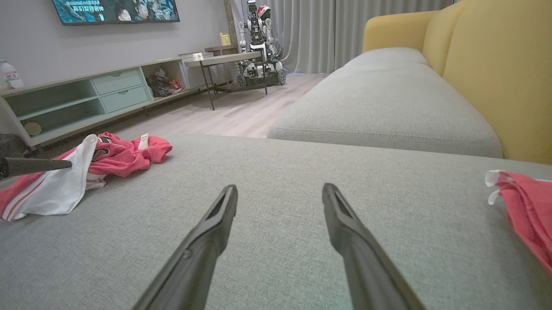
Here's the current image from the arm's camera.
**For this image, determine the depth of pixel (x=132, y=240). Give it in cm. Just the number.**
22.4

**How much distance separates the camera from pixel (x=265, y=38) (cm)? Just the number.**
249.8

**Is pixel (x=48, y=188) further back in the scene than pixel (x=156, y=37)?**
no

